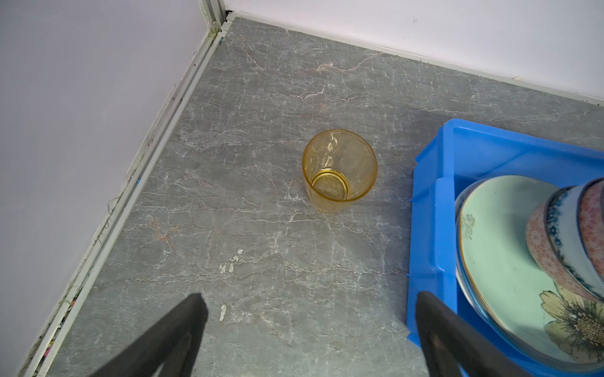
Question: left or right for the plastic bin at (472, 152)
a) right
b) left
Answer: a

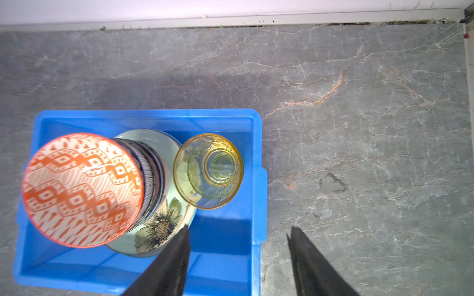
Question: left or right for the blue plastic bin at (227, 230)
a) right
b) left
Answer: b

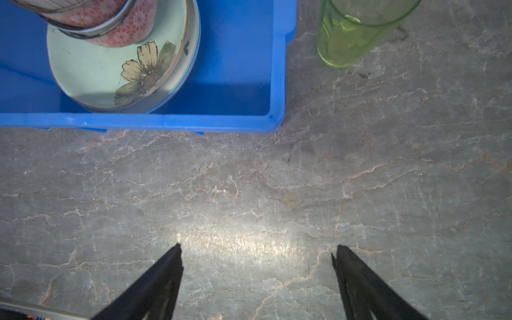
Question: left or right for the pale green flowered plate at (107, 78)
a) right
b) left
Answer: b

